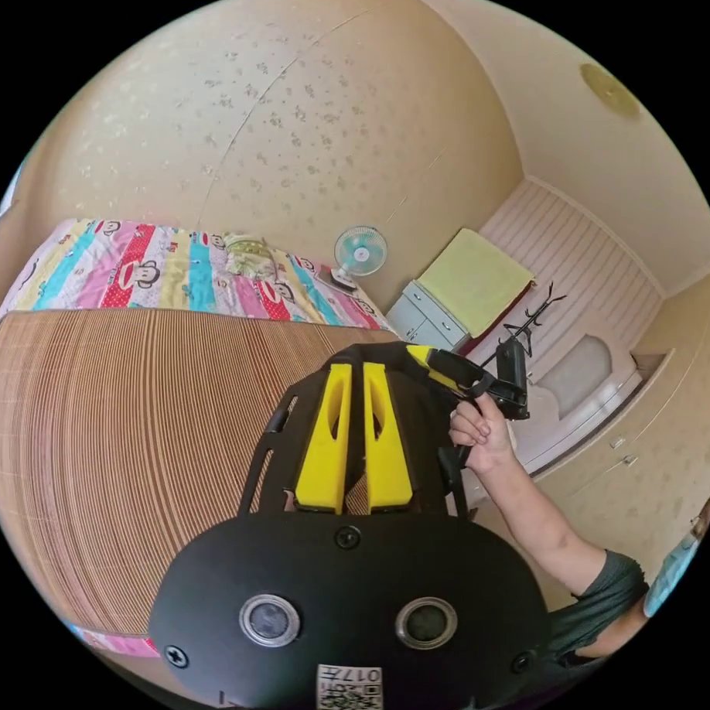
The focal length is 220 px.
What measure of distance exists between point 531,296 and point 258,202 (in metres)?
2.613

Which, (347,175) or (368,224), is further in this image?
(368,224)

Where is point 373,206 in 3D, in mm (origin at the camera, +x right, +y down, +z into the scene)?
(138, -1174, 1502)

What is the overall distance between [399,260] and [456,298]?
720 millimetres

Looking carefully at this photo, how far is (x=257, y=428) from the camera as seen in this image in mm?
510

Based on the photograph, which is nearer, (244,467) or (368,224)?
(244,467)

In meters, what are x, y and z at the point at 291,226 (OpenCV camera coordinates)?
(-0.436, -0.889, 1.342)

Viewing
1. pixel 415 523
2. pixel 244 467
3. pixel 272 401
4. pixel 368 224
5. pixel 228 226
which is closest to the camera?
pixel 415 523

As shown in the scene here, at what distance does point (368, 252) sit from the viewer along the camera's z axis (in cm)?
143.5

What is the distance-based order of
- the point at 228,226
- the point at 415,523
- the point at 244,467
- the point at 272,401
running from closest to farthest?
the point at 415,523
the point at 244,467
the point at 272,401
the point at 228,226

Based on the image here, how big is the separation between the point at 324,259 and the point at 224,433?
5.096 ft

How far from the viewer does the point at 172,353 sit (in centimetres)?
48.7

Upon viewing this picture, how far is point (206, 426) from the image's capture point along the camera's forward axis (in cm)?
42.7

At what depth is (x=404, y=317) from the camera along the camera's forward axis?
240.5 centimetres

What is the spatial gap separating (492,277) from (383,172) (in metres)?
1.451

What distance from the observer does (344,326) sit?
1.158 m

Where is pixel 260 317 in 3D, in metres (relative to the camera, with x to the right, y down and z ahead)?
(-0.379, -0.153, 0.827)

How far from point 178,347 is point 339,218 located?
1434 mm

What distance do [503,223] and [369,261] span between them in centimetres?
210.7

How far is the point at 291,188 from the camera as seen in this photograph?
1.140 metres

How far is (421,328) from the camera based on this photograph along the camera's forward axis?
7.483 feet

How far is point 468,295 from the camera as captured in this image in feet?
6.765
